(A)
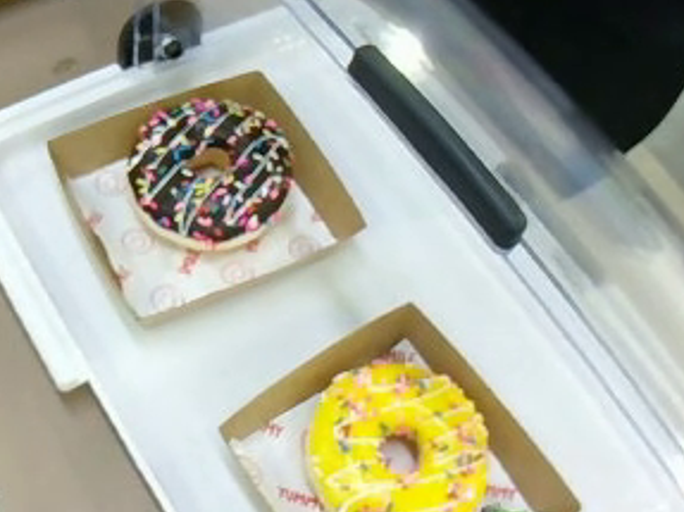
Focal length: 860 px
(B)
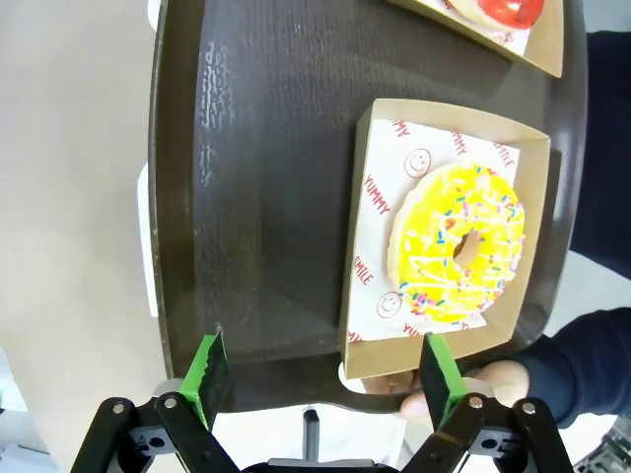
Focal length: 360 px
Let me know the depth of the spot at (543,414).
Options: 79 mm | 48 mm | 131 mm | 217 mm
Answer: 79 mm
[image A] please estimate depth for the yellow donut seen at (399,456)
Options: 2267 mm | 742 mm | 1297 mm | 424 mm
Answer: 424 mm
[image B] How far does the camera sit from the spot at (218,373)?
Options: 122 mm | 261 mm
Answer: 122 mm
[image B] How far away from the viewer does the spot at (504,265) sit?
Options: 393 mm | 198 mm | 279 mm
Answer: 198 mm
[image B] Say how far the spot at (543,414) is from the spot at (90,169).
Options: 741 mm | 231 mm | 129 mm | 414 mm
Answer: 414 mm
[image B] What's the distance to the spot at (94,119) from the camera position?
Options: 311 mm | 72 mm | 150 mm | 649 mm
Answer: 311 mm
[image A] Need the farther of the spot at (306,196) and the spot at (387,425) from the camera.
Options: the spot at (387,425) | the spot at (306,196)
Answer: the spot at (306,196)
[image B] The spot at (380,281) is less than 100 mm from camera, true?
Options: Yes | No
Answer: No
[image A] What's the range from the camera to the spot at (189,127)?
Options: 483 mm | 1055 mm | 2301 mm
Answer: 483 mm
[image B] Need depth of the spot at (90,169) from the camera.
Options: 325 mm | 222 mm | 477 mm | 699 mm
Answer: 325 mm
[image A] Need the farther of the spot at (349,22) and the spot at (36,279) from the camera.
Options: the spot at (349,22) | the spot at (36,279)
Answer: the spot at (36,279)
